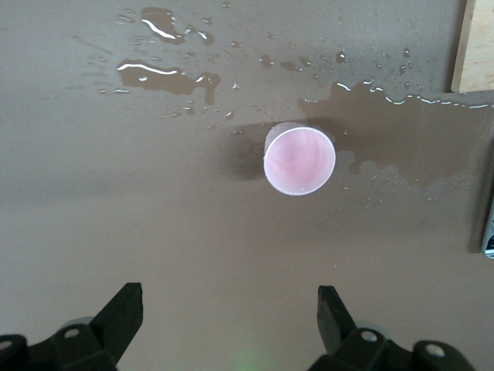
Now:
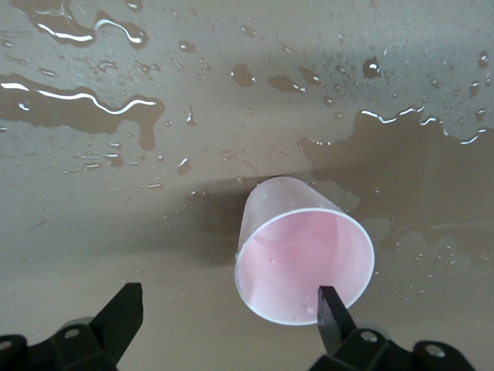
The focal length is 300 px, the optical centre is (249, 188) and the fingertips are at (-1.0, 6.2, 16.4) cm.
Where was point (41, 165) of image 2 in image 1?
[147, 113]
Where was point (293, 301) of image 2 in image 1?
[294, 186]
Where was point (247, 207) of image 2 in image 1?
[267, 138]
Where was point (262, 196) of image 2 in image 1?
[276, 130]
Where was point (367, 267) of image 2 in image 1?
[332, 164]
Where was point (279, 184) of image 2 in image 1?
[286, 123]
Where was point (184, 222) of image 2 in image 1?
[228, 151]
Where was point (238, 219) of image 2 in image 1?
[260, 148]
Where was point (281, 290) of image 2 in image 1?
[287, 181]
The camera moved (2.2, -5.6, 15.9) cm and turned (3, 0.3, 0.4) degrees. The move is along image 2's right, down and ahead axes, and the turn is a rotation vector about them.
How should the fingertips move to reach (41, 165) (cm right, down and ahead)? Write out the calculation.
Match in image 1: (147, 113)
Lens distortion: small
With the camera's turn undone = (147, 113) rotated by (-3, -0.3, -0.4) degrees = (146, 130)
Disparity in x = 146 - 41 = 105 px
Pixels from centre = 146 - 249 = -103 px
Depth = (focal length * move right - pixels from centre * move ahead) / disparity = (300 * 2.2 - (-103) * 15.9) / 105 = (660 - (-1637.7)) / 105 = 2297.7 / 105 = 21.9 cm
Right of the camera: about -15.4 cm
Down from the camera: about -1.8 cm
Offset = (right, down, depth) - fingertips = (-15.4, -1.8, 21.9) - (-1.0, 6.2, 16.4) = (-14.4, -8.0, 5.5) cm
If I closed now, would that point be between the fingertips? no
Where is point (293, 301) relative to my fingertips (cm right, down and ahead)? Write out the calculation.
Match in image 1: (294, 186)
Lens distortion: small
With the camera's turn undone = (294, 186) rotated by (-3, -0.3, -0.4) degrees = (292, 201)
Disparity in y = 201 - 301 = -100 px
Pixels from centre = 201 - 188 = 13 px
Depth = (focal length * move down - pixels from centre * move ahead) / disparity = (300 * (-5.6) - 13 * 15.9) / (-100) = (-1680 - 206.7) / (-100) = -1886.7 / (-100) = 18.9 cm
Right of the camera = (x - centre x) * depth / focal length = (293 - 249) * 18.9 / 300 = 2.8 cm
Down from the camera = (y - centre y) * depth / focal length = (301 - 188) * 18.9 / 300 = 7.1 cm
Offset = (right, down, depth) - fingertips = (2.8, 7.1, 18.9) - (-1.0, 6.2, 16.4) = (3.8, 0.9, 2.5) cm
If I closed now, would that point be between the fingertips? no
